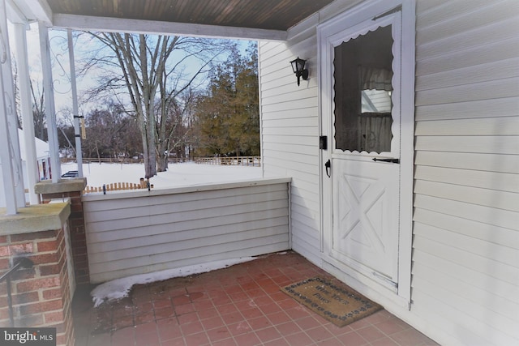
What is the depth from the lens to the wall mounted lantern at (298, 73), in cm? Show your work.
Edge pixels: (297, 57), (305, 80)
True size parallel to the image plane ≈ 25.1 cm
Apparent size = √((305 - 297)² + (80 - 57)²) = 24 px
Focal length ≈ 340 px
Depth = focal length × true size / apparent size = 340 × 25.1 / 24 = 355.6 cm
